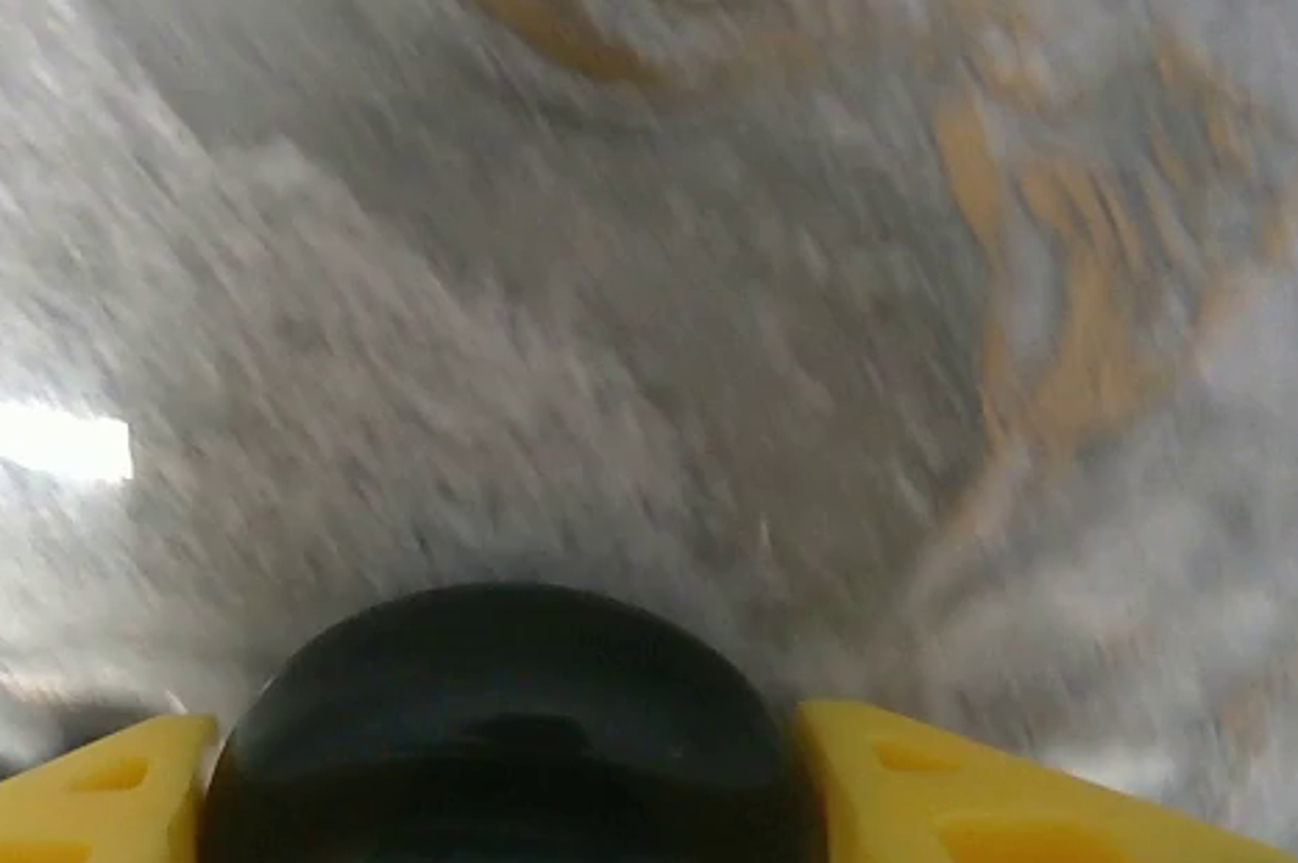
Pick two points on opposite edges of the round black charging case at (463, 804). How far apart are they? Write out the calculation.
Physical span ≈ 4.5 cm
Opposite edges: (204, 804), (817, 804)
Span in pixels = 817 - 204 = 613 px
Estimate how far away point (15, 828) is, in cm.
7.2
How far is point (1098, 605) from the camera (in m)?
0.088
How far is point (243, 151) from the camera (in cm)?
7.6
